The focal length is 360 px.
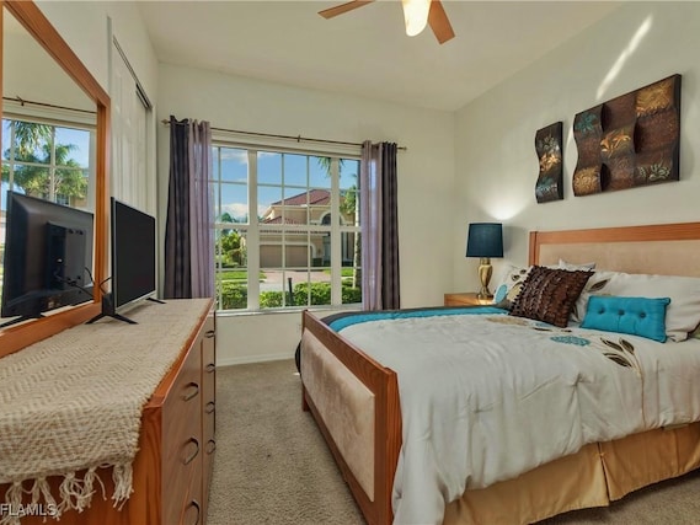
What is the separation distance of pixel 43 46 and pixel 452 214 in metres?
4.04

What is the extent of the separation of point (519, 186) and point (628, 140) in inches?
43.2

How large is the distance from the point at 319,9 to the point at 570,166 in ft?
7.70

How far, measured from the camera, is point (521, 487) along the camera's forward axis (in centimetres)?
139

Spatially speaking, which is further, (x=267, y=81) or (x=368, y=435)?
(x=267, y=81)

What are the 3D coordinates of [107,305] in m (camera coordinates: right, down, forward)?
(-0.96, 0.17, 1.48)

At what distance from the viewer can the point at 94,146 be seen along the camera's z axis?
1.74 m

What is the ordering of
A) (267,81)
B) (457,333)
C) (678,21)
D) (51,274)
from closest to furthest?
1. (51,274)
2. (457,333)
3. (678,21)
4. (267,81)

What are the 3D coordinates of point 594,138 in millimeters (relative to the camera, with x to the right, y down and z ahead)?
(1889, -957, 2690)

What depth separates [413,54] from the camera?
323 centimetres

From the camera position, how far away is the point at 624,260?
241 centimetres

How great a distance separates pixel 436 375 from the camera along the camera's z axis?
4.26 ft

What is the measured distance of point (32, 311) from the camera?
1186 mm

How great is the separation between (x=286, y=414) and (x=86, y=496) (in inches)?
77.4

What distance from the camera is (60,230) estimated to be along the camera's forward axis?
1362 millimetres

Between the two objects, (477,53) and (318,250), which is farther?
(318,250)

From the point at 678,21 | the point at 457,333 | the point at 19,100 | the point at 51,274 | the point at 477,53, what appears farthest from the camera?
the point at 477,53

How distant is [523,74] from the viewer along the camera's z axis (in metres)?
3.43

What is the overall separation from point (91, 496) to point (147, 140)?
3198 millimetres

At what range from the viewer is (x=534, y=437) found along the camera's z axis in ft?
4.36

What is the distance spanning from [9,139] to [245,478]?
1.69 meters

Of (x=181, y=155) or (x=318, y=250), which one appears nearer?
(x=181, y=155)

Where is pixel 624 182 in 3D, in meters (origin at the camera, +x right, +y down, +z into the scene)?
(1.96, -0.57, 2.49)
